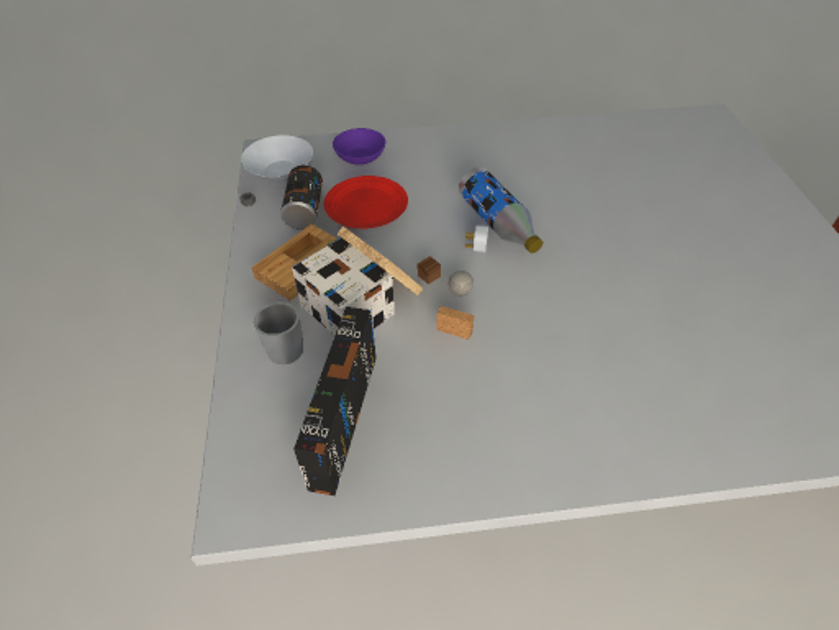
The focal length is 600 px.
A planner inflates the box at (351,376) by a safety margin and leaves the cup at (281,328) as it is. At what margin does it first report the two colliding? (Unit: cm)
~7.5 cm

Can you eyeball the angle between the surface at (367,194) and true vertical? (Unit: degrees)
~88 degrees

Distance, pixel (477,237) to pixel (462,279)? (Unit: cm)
~11.2 cm

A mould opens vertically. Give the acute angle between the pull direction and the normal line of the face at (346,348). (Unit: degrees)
~1 degree

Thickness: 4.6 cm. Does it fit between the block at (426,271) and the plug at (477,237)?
Yes

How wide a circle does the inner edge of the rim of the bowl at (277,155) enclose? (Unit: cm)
~14.5 cm

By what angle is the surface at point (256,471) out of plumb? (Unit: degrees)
~90 degrees

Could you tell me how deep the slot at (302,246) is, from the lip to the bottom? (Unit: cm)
~2.5 cm

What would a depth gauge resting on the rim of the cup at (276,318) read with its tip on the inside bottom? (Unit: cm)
~6.7 cm

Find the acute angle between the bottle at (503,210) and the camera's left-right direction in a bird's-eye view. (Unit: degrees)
~62 degrees

